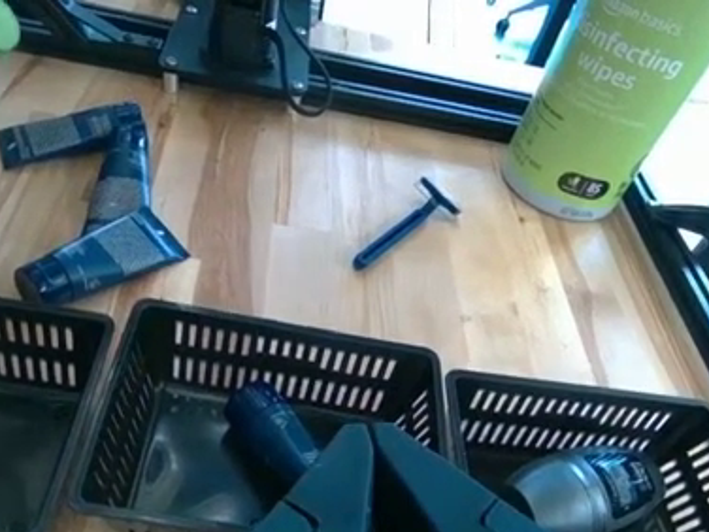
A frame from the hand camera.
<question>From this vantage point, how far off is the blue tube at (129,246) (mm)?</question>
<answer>Close to 372 mm.</answer>
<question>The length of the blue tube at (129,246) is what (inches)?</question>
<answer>Somewhere around 3.8 in.</answer>
